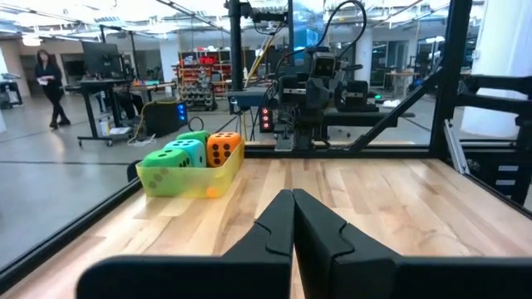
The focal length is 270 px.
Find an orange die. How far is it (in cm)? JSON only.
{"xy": [224, 141], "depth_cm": 68.8}
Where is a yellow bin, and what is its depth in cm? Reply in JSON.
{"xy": [196, 183], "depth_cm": 53.5}
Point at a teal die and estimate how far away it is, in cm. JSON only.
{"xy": [191, 145], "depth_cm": 61.9}
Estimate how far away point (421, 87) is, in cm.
67.5
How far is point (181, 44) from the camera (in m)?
5.21
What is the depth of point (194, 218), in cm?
47.0
